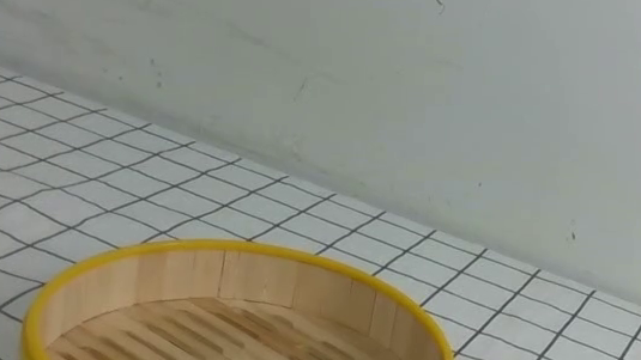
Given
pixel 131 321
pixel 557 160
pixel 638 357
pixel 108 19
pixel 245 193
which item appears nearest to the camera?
pixel 131 321

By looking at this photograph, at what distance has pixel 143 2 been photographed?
3.355ft

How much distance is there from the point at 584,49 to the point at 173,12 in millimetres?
382

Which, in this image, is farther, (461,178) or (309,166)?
(309,166)

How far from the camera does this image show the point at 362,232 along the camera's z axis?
88.9 centimetres

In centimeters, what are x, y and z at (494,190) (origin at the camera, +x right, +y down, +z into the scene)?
(14.2, 0.8, 88.7)

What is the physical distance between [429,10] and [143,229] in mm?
281

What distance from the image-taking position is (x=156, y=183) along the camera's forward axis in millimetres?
915

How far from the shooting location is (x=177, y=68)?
40.20 inches

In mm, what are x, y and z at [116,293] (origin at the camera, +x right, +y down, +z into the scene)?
(-115, 66, 636)

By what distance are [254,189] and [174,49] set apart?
6.51 inches

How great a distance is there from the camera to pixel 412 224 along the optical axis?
3.028 ft

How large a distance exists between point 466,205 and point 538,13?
17.1 cm

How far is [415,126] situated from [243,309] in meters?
0.300

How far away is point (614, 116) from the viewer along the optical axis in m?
0.818

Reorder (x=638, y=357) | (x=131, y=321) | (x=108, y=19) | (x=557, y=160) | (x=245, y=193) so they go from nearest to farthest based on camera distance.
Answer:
(x=131, y=321)
(x=638, y=357)
(x=557, y=160)
(x=245, y=193)
(x=108, y=19)

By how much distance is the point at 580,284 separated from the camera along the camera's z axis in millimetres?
857

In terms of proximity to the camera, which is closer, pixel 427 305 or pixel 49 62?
pixel 427 305

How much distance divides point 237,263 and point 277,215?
0.226 metres

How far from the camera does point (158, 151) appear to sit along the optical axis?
38.92 inches

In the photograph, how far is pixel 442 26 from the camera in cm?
87.2

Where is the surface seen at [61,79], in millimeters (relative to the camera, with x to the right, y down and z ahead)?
(-245, -94, 1094)
